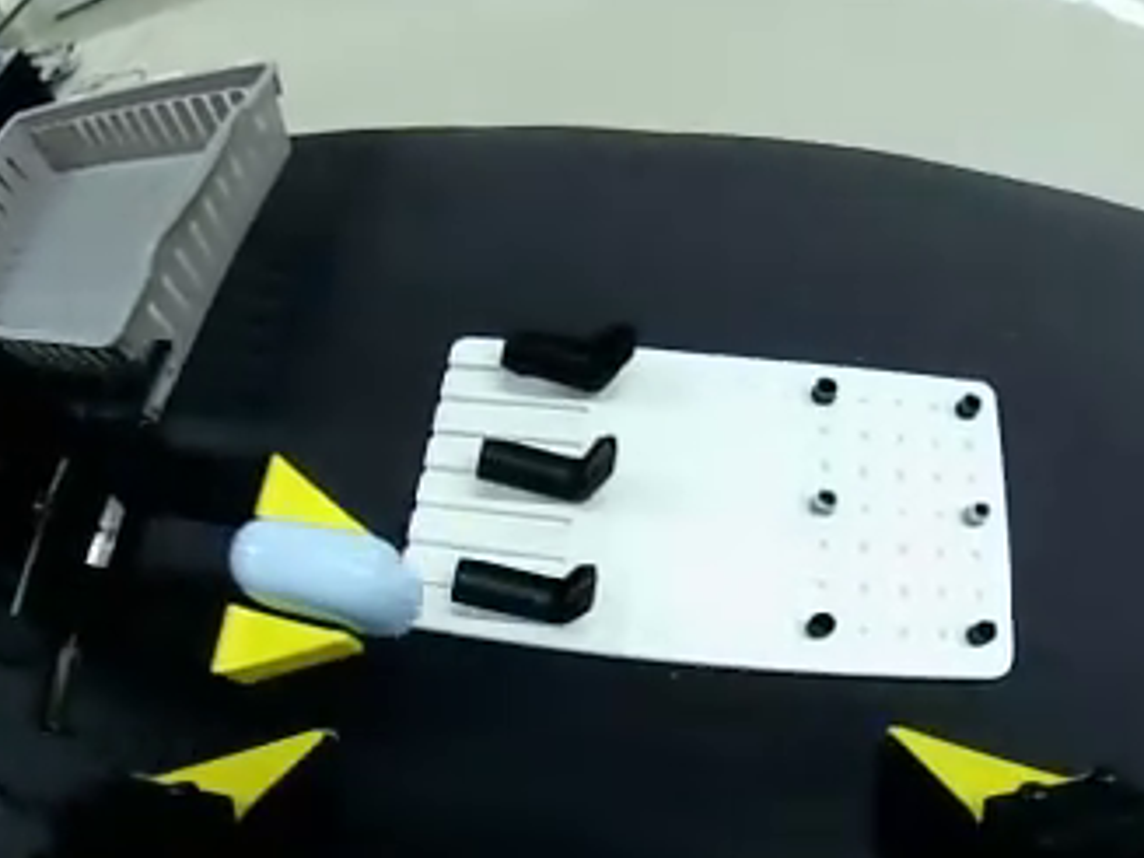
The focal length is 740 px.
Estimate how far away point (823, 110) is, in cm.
156.5
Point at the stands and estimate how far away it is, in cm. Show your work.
Position in the image: (544, 467)
Edges: (477, 472), (613, 468)
Size in the image = √((613 - 477)² + (472 - 468)²) = 136 px
Real size ≈ 6.4 cm
Depth = focal length × real size / size in the image = 740 × 6.4 / 136 = 34.8 cm
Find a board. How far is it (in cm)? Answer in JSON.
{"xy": [711, 457], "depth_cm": 36.2}
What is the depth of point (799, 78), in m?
1.61
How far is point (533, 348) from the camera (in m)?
0.36
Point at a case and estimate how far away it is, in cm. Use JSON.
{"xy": [330, 572], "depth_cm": 17.7}
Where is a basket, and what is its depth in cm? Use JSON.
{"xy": [99, 194], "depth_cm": 48.9}
